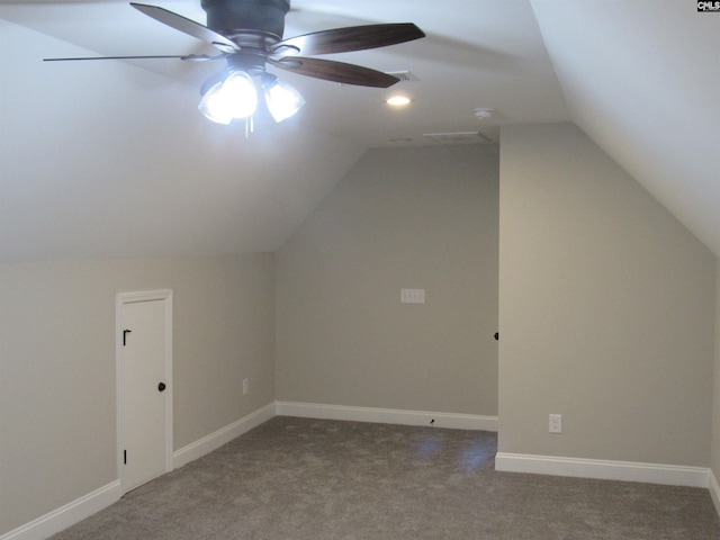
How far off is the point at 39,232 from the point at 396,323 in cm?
325

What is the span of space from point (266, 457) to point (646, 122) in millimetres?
3542

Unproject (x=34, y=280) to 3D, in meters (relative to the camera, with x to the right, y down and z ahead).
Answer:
(-1.65, 0.05, 3.61)

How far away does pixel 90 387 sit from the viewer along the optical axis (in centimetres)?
399

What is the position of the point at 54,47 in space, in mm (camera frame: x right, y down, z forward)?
(-1188, -864, 2775)

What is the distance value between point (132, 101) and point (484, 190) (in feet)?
10.7

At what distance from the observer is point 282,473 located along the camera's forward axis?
4.76 metres

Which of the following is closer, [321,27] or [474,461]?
[321,27]

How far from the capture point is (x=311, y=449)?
5305 millimetres

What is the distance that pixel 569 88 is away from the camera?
134 inches

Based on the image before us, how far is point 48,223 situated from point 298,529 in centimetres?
204

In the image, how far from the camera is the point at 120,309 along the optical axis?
425 cm

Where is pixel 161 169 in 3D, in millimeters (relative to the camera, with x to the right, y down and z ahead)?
(-1068, -542, 3840)

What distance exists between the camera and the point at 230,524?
12.8 feet

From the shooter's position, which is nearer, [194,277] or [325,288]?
[194,277]

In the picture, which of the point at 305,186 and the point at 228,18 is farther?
the point at 305,186

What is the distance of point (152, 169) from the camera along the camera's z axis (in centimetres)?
378

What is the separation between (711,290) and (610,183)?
0.91 meters

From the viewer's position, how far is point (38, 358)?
363cm

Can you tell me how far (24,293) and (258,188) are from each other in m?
1.88

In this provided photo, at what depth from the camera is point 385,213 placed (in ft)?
19.9

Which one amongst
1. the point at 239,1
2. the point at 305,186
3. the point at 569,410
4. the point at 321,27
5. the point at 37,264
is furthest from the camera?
the point at 305,186

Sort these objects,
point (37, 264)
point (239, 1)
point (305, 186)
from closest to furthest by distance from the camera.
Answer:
point (239, 1)
point (37, 264)
point (305, 186)
